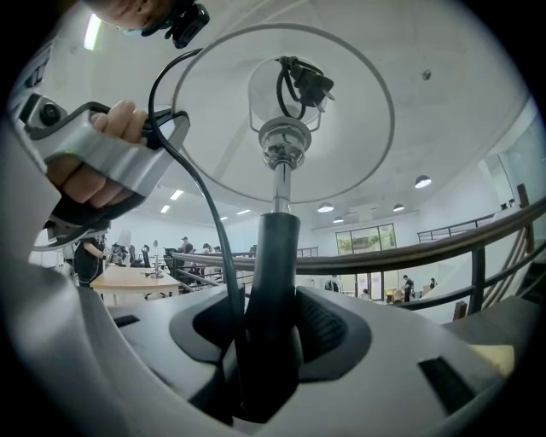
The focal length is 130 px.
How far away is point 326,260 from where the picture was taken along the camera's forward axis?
0.504 meters

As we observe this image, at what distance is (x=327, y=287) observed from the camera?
5.892 metres

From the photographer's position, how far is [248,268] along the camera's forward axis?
72.7 centimetres

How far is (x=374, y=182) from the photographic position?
3860 millimetres

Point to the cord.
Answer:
[224,247]

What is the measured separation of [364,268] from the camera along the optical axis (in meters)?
0.405

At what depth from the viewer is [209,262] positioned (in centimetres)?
99.5

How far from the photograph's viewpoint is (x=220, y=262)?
0.901m
